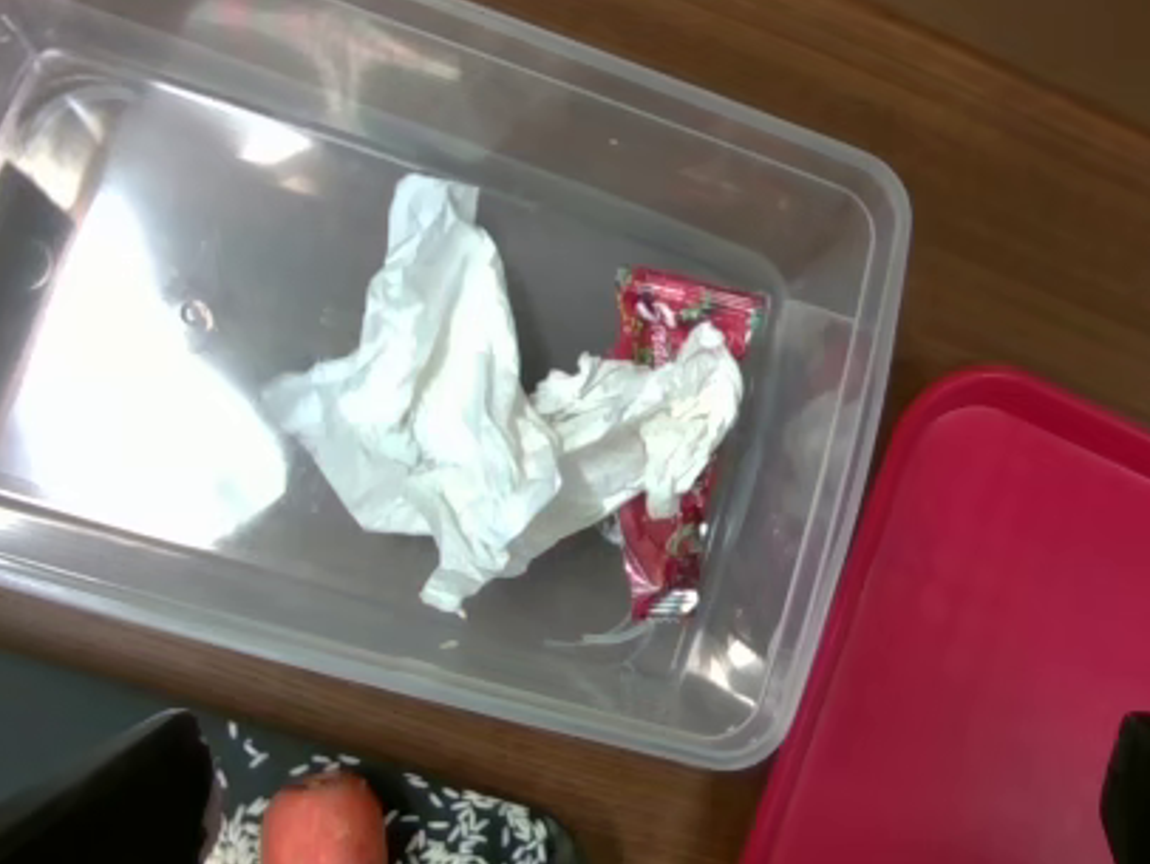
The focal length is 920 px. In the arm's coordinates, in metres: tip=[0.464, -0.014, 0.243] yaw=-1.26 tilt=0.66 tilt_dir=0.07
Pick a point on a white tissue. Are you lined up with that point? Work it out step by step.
White tissue: at (460, 463)
Spot straight below the gripper: (535, 646)
Gap right in the picture ≈ -0.029 m
Gap up in the picture ≈ 0.062 m
Picture right, in the arm's axes = (cos(yaw), sin(yaw)) = (cos(-1.26), sin(-1.26)) = (0.306, -0.952)
Picture up, in the arm's axes = (-sin(yaw), cos(yaw)) = (0.952, 0.306)
Move = gap right · picture right + gap up · picture up = -0.029 · (0.306, -0.952) + 0.062 · (0.952, 0.306) = (0.050, 0.047) m
Goal = tip + move = (0.464, -0.014) + (0.050, 0.047) = (0.514, 0.033) m
Distance to move = √(0.050² + 0.047²) = 0.069 m
Lined up (within 0.02 m)? 0.069 ≥ 0.02, so no
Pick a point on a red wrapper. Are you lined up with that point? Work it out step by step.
Red wrapper: at (669, 304)
Spot straight below the gripper: (535, 646)
Gap right in the picture ≈ 0.045 m
Gap up in the picture ≈ 0.127 m
Picture right, in the arm's axes = (cos(yaw), sin(yaw)) = (cos(-1.26), sin(-1.26)) = (0.306, -0.952)
Picture up, in the arm's axes = (-sin(yaw), cos(yaw)) = (0.952, 0.306)
Move = gap right · picture right + gap up · picture up = 0.045 · (0.306, -0.952) + 0.127 · (0.952, 0.306) = (0.135, -0.004) m
Goal = tip + move = (0.464, -0.014) + (0.135, -0.004) = (0.599, -0.018) m
Distance to move = √(0.135² + (-0.004)²) = 0.135 m
Lined up (within 0.02 m)? 0.135 ≥ 0.02, so no
